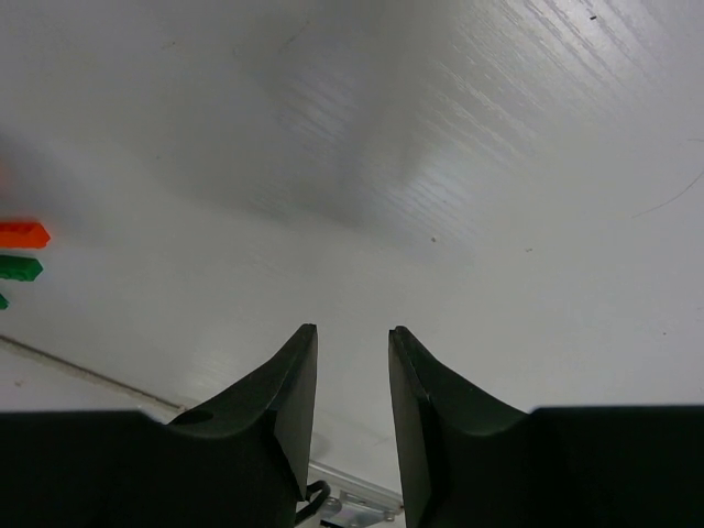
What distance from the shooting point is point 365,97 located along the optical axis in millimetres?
148

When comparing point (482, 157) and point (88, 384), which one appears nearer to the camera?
point (482, 157)

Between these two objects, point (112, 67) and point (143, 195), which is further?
point (143, 195)

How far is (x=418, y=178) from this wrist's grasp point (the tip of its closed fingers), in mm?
65

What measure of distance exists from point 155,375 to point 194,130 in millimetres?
193

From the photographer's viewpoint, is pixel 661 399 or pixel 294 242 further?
pixel 661 399

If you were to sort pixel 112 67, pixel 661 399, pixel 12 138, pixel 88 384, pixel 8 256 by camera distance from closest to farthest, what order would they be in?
pixel 112 67 → pixel 12 138 → pixel 8 256 → pixel 661 399 → pixel 88 384

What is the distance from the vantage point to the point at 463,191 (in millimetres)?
169

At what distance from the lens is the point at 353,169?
167 millimetres

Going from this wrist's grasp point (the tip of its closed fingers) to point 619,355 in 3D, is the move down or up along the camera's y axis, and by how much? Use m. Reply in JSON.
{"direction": "down", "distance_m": 0.024}

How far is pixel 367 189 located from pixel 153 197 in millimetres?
94

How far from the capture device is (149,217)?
0.195m

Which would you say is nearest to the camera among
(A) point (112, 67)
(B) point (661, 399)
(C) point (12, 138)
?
(A) point (112, 67)

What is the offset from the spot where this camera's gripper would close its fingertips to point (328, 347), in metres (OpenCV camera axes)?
(-0.015, 0.023, 0.098)

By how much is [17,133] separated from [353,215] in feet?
0.458

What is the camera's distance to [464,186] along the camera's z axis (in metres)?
0.167

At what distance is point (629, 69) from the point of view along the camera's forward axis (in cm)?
13.3

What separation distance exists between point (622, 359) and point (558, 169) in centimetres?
12.7

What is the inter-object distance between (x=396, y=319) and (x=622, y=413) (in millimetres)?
191

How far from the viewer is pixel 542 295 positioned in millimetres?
202

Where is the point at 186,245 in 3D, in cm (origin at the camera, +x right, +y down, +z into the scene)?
(-8.2, -1.1, 20.4)

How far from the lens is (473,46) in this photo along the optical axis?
0.437 ft

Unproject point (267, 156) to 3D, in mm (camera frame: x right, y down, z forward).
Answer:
(-36, -44, 168)

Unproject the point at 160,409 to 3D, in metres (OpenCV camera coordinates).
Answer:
(-0.144, 0.101, 0.309)

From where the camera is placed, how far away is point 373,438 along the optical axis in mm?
317

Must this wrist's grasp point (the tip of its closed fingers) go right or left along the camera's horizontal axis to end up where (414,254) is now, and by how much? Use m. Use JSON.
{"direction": "right", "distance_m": 0.027}

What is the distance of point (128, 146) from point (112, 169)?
0.62 inches
